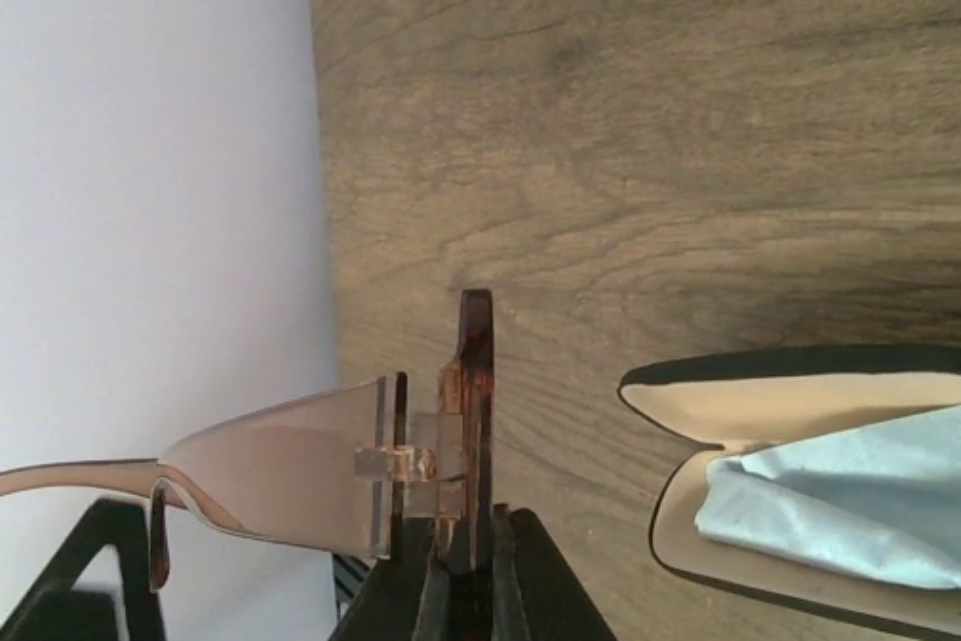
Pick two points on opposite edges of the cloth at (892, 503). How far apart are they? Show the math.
Actual span ≈ 5.7 cm
Endpoints: (876, 578), (911, 416)
Span in pixels = √((911 - 876)² + (578 - 416)²) = 166 px
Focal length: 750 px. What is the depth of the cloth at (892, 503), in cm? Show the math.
Distance from the camera = focal length · actual span / span in pixels = 750 · 5.7 / 166 = 25.8 cm
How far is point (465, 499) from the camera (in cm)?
8.1
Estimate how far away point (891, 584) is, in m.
0.244
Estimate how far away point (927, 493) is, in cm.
25.4
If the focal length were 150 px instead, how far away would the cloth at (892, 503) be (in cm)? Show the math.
Distance from the camera = focal length · actual span / span in pixels = 150 · 5.7 / 166 = 5.2 cm
